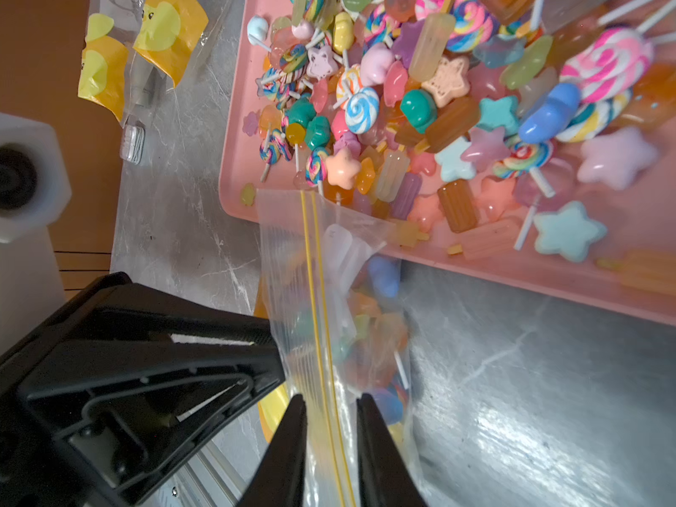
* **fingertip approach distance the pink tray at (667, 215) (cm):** 4.3
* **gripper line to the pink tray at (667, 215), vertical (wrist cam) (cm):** up by 4.8
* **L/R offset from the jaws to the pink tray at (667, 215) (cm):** right by 13.2
